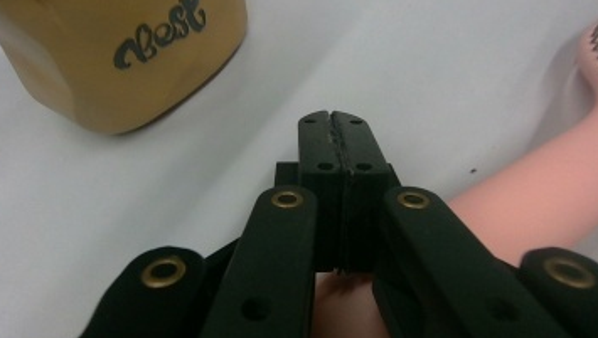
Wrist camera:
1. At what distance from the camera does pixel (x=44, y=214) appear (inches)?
5.0 inches.
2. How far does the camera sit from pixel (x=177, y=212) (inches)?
4.7 inches.
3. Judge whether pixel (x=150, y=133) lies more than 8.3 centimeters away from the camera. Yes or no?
Yes.
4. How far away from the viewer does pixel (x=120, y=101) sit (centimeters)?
11.6 centimeters.
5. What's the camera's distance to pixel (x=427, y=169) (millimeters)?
115 millimeters.
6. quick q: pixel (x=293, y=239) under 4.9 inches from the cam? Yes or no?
Yes.
